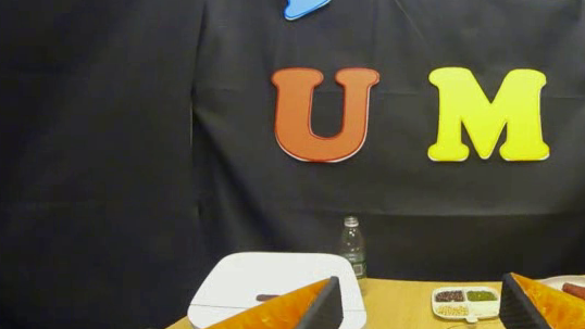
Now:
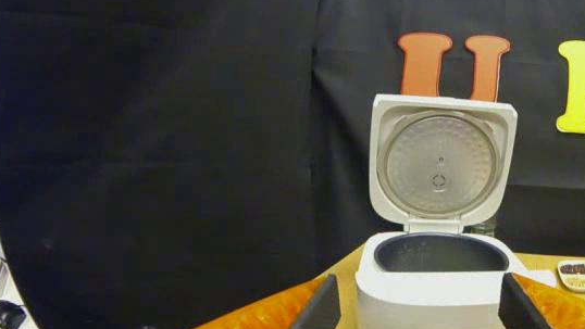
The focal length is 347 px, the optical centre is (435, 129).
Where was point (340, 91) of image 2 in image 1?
[219, 130]
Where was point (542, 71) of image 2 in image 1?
[412, 100]
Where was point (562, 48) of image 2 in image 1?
[433, 76]
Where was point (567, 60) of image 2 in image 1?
[437, 88]
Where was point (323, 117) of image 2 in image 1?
[206, 156]
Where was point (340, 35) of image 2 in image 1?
[218, 72]
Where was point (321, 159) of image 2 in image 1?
[207, 195]
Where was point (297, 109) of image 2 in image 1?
[180, 147]
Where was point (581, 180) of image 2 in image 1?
[456, 207]
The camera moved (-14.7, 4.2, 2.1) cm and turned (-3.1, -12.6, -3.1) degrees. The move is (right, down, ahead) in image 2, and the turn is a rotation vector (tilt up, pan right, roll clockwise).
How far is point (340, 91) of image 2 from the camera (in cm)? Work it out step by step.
In image 1: (219, 130)
Lens distortion: too large to triangulate
Depth by eye ≈ 95.0 cm
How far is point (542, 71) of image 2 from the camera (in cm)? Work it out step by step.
In image 1: (412, 100)
Lens distortion: too large to triangulate
Depth by eye ≈ 89.4 cm
